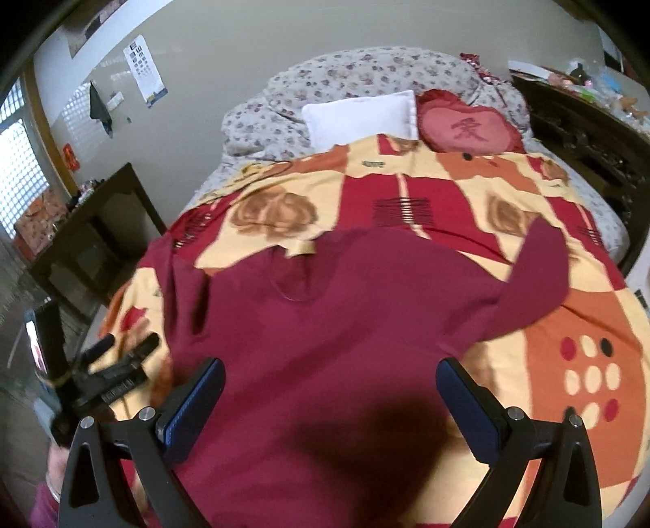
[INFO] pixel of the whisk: Not in this picture.
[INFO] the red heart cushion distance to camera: 637 millimeters.
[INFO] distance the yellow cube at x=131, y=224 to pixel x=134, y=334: Not in view.
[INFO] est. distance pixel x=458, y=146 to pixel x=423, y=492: 901 millimeters.
